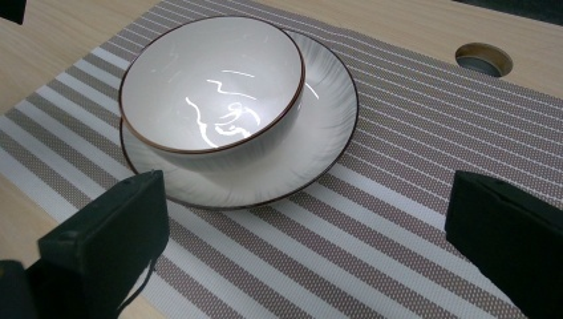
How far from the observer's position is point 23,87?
0.294 m

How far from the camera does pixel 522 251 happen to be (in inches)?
2.57

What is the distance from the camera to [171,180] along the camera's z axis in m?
0.208

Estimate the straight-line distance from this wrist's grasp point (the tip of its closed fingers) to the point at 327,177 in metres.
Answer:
0.109

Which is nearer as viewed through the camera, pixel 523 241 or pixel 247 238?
pixel 523 241

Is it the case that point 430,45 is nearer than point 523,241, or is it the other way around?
point 523,241

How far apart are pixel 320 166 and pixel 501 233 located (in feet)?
0.426

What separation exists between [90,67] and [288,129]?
0.244 m

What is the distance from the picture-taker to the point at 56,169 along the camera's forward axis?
238 mm

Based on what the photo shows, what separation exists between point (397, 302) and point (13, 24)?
505 millimetres

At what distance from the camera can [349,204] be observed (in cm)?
20.6

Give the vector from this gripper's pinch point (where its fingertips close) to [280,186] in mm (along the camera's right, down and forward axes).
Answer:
(-9, 12, 87)

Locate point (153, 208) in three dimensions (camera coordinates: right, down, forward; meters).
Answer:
(-0.035, 0.013, 0.078)

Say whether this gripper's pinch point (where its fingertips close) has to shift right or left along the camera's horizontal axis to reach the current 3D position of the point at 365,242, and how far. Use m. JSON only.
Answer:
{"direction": "right", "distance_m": 0.048}

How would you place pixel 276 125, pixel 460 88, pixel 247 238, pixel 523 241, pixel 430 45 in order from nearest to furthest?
pixel 523 241 < pixel 276 125 < pixel 247 238 < pixel 460 88 < pixel 430 45

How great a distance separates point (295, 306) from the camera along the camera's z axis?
175 millimetres

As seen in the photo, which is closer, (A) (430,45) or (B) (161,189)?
(B) (161,189)

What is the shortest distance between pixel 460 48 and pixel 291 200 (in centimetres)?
23.3

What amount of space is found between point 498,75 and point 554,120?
0.227 feet

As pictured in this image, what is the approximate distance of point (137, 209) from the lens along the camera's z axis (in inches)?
2.78

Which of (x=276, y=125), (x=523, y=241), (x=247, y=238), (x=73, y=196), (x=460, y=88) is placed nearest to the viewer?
(x=523, y=241)

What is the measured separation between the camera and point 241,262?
19.0 cm

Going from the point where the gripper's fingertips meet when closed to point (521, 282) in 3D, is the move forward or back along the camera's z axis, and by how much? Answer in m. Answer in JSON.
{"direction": "back", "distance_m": 0.046}

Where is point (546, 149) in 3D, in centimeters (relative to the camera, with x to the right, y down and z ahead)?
(20.3, -0.7, 21.9)

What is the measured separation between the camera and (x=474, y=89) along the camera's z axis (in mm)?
254

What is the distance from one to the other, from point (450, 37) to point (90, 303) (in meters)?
0.351

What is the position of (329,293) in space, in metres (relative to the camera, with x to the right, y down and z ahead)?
(0.030, 0.083, 0.178)
